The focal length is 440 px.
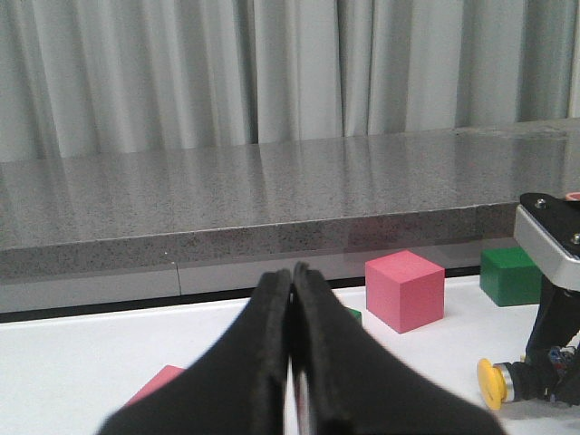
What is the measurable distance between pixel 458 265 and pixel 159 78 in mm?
854

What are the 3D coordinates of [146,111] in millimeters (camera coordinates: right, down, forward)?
(-366, -216, 1131)

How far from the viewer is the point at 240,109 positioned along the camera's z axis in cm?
112.4

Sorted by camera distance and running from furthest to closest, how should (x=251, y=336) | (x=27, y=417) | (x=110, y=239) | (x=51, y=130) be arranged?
(x=51, y=130) > (x=110, y=239) > (x=27, y=417) > (x=251, y=336)

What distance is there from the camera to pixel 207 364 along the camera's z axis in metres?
0.069

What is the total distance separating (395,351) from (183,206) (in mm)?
354

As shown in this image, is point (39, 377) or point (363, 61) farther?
point (363, 61)

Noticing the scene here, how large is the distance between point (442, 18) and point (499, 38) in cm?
16.9

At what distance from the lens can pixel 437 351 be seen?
1.431 ft

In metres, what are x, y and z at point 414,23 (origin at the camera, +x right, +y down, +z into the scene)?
(0.312, -0.439, 1.128)

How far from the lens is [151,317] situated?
534 mm

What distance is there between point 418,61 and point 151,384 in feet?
3.440

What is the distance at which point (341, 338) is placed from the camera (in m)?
0.078

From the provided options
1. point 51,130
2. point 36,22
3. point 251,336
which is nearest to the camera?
point 251,336

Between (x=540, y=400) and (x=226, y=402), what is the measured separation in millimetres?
398

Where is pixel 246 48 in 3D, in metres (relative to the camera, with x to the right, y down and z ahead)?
(-0.111, -0.370, 1.108)

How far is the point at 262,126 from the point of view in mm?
1143

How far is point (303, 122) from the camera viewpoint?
1.140 m

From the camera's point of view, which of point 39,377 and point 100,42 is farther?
point 100,42

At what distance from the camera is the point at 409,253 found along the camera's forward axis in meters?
0.516

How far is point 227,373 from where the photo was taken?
66mm

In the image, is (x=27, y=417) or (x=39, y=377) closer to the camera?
(x=27, y=417)

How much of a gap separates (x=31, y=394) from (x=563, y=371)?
456 millimetres
